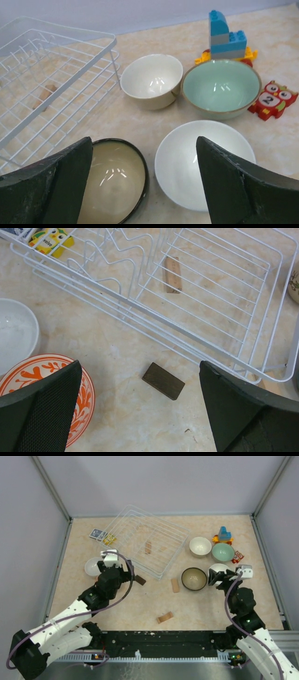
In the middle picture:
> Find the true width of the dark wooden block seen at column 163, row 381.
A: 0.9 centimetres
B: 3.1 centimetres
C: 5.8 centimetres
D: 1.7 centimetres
B
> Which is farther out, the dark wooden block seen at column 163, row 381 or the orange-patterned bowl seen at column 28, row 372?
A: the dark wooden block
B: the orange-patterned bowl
A
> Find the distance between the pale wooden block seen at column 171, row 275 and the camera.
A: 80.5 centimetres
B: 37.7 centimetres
B
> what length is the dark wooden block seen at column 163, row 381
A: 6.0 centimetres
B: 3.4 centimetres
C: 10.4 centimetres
A
